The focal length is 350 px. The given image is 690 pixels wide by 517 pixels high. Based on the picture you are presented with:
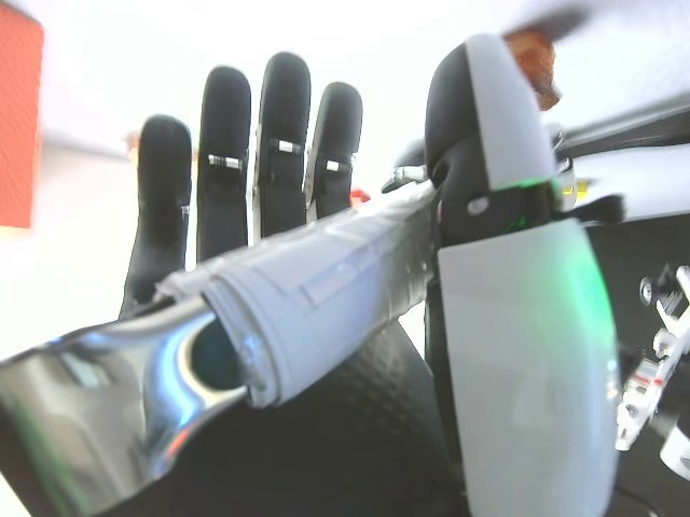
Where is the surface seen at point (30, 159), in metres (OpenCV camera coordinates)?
(-0.160, -0.060, 0.164)

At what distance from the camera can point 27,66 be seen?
0.155 metres

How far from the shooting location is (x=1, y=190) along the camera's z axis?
0.505 feet

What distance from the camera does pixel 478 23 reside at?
0.160m

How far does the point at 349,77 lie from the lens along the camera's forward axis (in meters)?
0.208

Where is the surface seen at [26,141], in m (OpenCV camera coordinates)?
(-0.160, -0.068, 0.161)

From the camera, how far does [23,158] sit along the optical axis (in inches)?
6.33

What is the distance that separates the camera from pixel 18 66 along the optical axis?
0.152 meters

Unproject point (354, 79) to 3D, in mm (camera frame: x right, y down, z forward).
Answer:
(5, -124, 211)

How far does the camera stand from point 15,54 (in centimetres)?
15.0

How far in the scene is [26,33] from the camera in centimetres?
15.1

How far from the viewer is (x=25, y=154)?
161 millimetres
